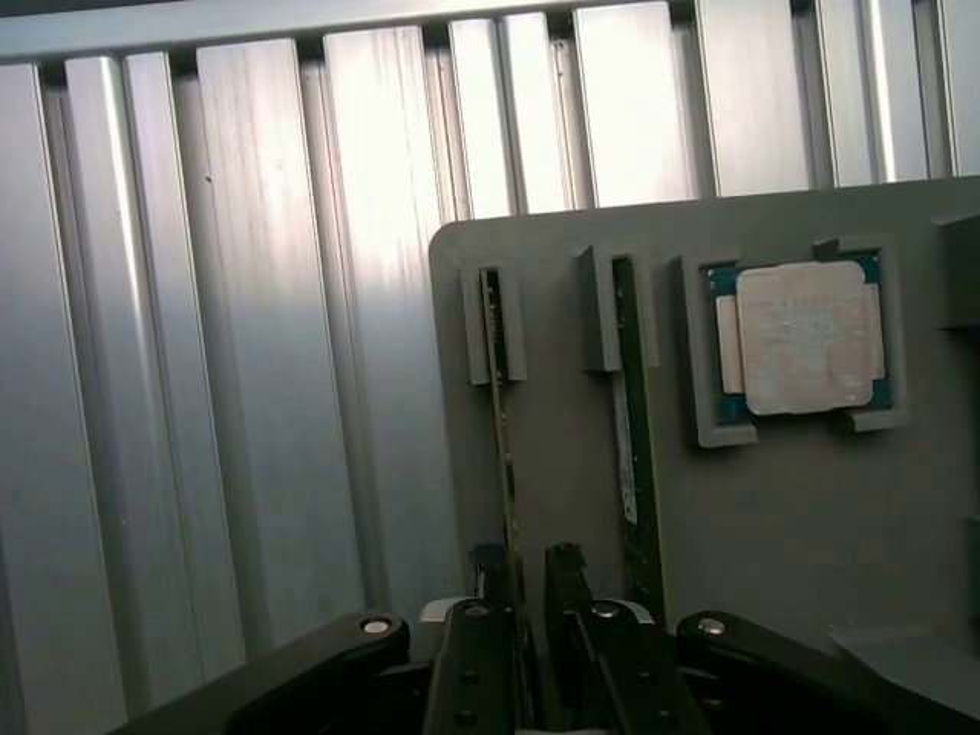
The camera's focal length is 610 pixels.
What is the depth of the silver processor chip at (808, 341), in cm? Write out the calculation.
Actual size ~ 4.3 cm
Edge pixels: (798, 264), (818, 411)
Size in the image = sqrt((818 - 798)**2 + (411 - 264)**2) = 148 px
Distance = focal length * actual size / size in the image = 610 * 4.3 / 148 = 17.7 cm
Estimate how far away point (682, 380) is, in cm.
18.5
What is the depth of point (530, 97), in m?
0.193
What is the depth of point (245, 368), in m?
0.191
